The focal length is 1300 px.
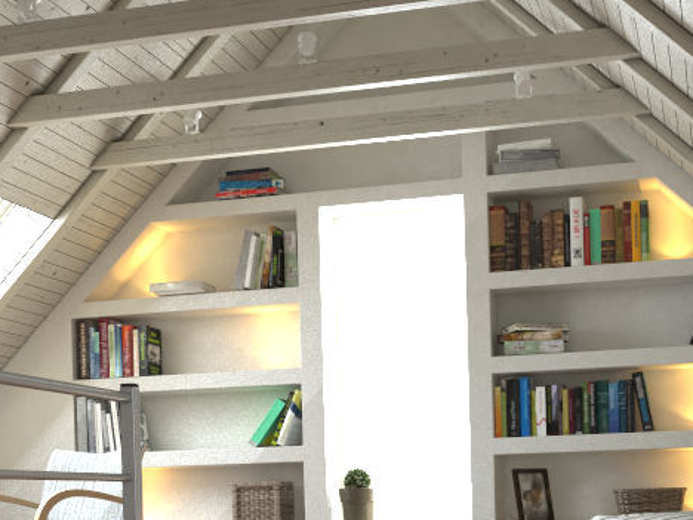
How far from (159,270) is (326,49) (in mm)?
1183

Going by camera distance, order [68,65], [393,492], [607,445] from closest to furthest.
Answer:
1. [68,65]
2. [607,445]
3. [393,492]

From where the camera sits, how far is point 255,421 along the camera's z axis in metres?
5.61

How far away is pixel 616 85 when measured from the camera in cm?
471

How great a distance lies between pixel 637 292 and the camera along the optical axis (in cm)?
525

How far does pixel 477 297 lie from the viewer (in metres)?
5.22

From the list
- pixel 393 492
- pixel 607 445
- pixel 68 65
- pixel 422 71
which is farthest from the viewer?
pixel 393 492

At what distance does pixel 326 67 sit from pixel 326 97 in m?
1.44

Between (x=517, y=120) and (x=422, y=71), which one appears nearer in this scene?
(x=422, y=71)

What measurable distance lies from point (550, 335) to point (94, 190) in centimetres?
187

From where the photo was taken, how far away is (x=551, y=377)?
5.29 metres

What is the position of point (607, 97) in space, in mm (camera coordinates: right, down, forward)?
(903, -549, 4671)

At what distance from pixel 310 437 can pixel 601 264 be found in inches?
53.2

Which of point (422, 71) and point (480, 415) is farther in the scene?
point (480, 415)

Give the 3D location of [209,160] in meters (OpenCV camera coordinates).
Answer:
(-0.58, -0.41, 5.69)

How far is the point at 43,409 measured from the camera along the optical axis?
18.6 ft

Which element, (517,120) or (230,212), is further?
(230,212)

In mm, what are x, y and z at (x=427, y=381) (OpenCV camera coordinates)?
(346, 515, 5591)

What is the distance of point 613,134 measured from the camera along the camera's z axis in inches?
204

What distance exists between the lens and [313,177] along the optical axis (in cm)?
572

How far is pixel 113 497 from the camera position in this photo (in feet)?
14.1

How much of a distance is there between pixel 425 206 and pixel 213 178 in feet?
3.18

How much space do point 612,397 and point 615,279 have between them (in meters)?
0.45
